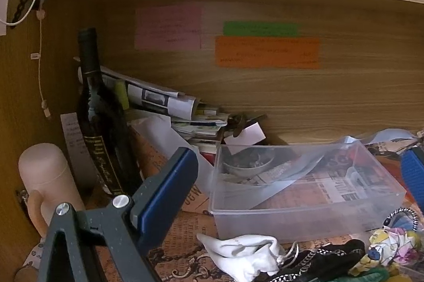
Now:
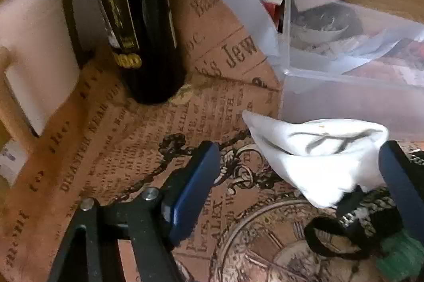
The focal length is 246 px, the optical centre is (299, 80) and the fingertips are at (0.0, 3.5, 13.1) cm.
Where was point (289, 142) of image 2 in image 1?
[221, 250]
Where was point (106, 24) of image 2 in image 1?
[100, 178]
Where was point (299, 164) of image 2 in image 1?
[229, 262]
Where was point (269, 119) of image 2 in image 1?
[210, 238]
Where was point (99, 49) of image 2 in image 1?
[95, 190]
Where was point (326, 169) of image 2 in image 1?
[242, 264]
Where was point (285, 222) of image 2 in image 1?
out of view
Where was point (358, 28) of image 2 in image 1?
[283, 156]
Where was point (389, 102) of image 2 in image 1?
[298, 217]
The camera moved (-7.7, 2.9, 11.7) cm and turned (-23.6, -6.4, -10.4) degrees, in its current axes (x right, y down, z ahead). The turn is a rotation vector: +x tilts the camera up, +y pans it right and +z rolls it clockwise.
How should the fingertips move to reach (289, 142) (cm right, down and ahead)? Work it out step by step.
Match in image 1: (221, 250)
Lens distortion: too large to triangulate
Estimated depth ≈ 16.5 cm
Right of the camera = (x - centre x) × depth / focal length = (289 - 299) × 16.5 / 246 = -0.7 cm
Down from the camera = (y - centre y) × depth / focal length = (142 - 80) × 16.5 / 246 = 4.2 cm
Offset = (right, down, depth) - fingertips = (-0.7, 4.2, 16.5) - (0.0, 3.5, 13.1) = (-0.7, 0.7, 3.4) cm
Would closing now pinch that exact spot? no
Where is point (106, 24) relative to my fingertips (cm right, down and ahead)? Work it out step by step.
Match in image 1: (100, 178)
Lens distortion: too large to triangulate
Estimated depth ≈ 16.4 cm
Right of the camera ≈ -17.3 cm
Down from the camera ≈ -5.0 cm
Offset = (right, down, depth) - fingertips = (-17.3, -5.0, 16.4) - (0.0, 3.5, 13.1) = (-17.3, -8.5, 3.3) cm
Would closing now pinch that exact spot? no
